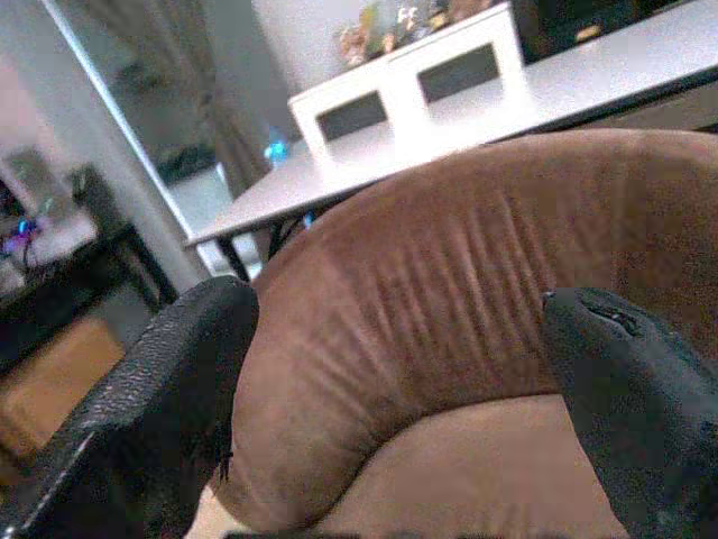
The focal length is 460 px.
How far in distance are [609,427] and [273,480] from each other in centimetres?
63.8

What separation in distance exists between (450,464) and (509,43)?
44.72 inches

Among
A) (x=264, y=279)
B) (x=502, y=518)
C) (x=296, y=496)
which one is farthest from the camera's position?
(x=264, y=279)

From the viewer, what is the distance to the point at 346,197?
889mm

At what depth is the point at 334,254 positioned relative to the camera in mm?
748

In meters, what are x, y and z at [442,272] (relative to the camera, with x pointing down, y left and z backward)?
(0.005, -0.122, -0.703)

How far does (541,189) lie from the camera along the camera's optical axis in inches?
25.52

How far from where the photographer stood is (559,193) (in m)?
0.634

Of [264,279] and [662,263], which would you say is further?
[264,279]

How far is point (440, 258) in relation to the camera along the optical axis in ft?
2.311

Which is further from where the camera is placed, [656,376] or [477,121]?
[477,121]

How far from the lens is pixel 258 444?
0.630 m

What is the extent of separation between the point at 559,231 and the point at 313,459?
0.479m

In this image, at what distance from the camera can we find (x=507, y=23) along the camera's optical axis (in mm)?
1251

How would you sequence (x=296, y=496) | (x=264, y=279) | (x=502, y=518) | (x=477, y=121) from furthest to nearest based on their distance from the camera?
(x=477, y=121), (x=264, y=279), (x=296, y=496), (x=502, y=518)

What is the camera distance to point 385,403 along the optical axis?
74.4 cm

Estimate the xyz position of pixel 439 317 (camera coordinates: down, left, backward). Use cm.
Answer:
(7.5, -11.8, -71.0)

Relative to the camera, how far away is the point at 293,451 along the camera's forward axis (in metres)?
0.652

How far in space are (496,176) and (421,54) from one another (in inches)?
31.94

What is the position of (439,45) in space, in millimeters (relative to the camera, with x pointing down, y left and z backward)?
(-642, -220, -1311)

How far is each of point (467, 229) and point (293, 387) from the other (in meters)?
0.351

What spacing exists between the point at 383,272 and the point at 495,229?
183mm

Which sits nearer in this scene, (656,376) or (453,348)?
(656,376)
